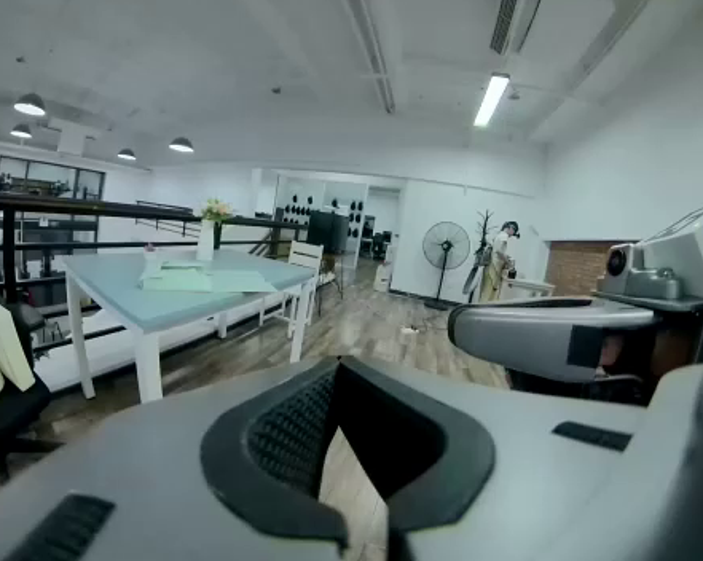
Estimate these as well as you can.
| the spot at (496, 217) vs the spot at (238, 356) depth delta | 6 feet. |
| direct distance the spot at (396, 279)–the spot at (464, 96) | 11 feet. |
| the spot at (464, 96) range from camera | 10 feet. |
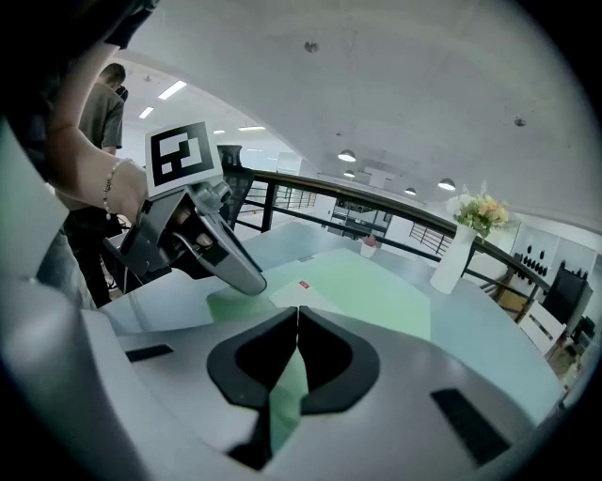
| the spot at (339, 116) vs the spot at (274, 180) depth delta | 7 feet. |
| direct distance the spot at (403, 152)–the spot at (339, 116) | 8 feet. |
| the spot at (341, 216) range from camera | 22 feet. |
